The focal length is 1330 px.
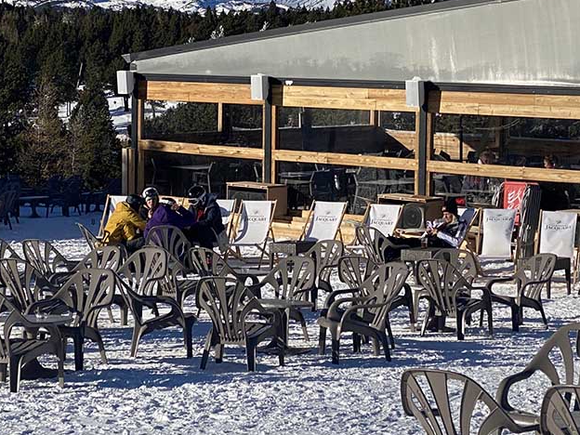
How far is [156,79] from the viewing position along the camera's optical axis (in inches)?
779

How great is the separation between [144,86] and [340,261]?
885 centimetres

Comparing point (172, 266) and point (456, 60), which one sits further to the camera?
point (456, 60)

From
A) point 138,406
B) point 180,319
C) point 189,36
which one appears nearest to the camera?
point 138,406

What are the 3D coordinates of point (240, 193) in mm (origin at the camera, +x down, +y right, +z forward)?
(-323, -677, 18079)

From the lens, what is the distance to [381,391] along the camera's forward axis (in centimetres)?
865

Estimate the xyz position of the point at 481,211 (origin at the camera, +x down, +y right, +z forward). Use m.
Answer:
(-0.07, 2.24, 15.58)

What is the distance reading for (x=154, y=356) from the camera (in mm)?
9877

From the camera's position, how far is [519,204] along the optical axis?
15389 millimetres

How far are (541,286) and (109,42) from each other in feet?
154

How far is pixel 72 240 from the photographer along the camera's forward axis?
17.6 m

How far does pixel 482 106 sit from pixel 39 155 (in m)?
19.8

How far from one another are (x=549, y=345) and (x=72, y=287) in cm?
410

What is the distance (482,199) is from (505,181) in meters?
0.46

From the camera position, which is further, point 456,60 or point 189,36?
point 189,36

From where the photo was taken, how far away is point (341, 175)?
17.4 metres

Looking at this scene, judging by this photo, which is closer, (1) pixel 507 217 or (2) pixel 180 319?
(2) pixel 180 319

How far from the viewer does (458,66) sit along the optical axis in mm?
16514

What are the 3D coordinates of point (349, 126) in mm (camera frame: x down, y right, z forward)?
(-1236, 805, 18116)

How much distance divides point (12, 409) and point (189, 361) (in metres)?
1.80

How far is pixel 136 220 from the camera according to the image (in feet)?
43.9

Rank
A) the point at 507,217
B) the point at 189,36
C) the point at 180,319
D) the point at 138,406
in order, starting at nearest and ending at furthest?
1. the point at 138,406
2. the point at 180,319
3. the point at 507,217
4. the point at 189,36

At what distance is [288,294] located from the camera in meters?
10.9
